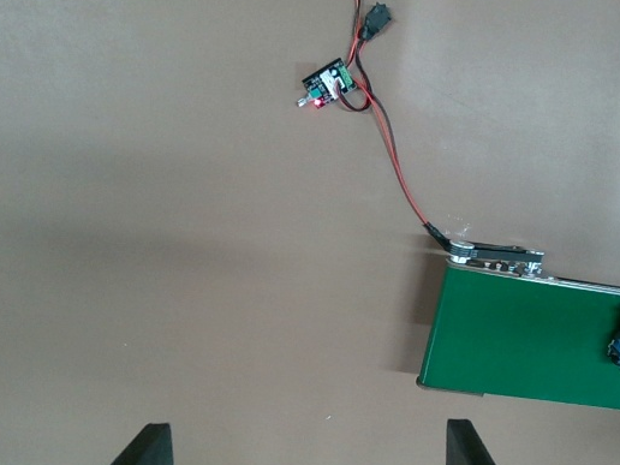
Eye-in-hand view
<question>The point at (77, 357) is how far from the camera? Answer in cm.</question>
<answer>roughly 60.8 cm</answer>
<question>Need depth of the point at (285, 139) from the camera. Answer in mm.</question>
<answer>roughly 542 mm</answer>
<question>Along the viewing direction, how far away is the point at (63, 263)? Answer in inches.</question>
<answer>roughly 22.8 in</answer>
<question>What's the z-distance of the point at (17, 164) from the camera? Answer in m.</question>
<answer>roughly 0.553 m</answer>
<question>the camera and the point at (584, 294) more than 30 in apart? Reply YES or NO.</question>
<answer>NO</answer>
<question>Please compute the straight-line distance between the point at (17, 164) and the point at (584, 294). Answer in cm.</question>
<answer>roughly 66.5 cm</answer>
